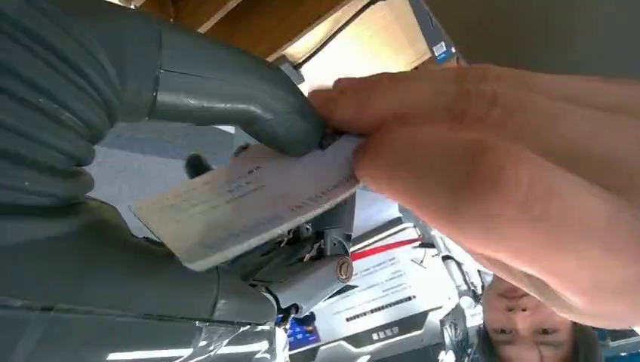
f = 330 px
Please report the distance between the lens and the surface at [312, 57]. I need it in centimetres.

42.7 centimetres

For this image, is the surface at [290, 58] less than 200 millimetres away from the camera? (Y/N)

N

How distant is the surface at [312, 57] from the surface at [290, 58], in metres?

0.033 metres

